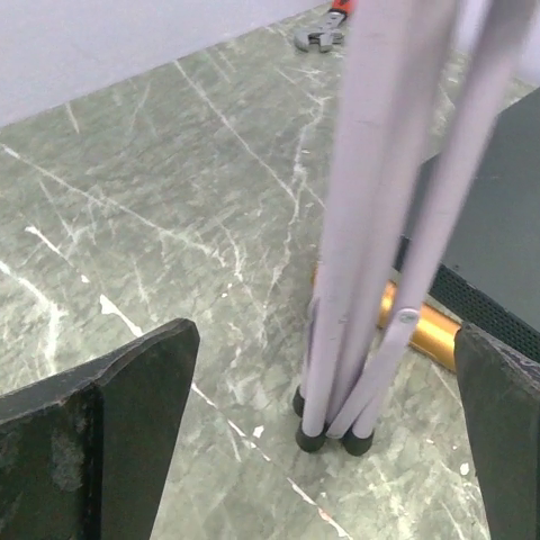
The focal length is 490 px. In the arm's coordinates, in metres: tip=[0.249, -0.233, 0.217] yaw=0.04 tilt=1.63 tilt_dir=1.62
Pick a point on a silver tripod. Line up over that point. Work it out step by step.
Silver tripod: at (340, 381)
Going straight down, the gripper lands at: (310, 521)
Gap right in the picture ≈ 0.012 m
Gap up in the picture ≈ 0.045 m
Picture right, in the arm's axes = (cos(yaw), sin(yaw)) = (cos(0.04), sin(0.04)) = (0.999, 0.040)
Picture up, in the arm's axes = (-sin(yaw), cos(yaw)) = (-0.040, 0.999)
Move = gap right × picture right + gap up × picture up = 0.012 × (0.999, 0.040) + 0.045 × (-0.040, 0.999) = (0.010, 0.045) m
Target = tip + move = (0.249, -0.233) + (0.010, 0.045) = (0.259, -0.188) m
Distance to move = √(0.010² + 0.045²) = 0.046 m
Lined up to begin with (within 0.02 m)? 0.046 ≥ 0.02, so no
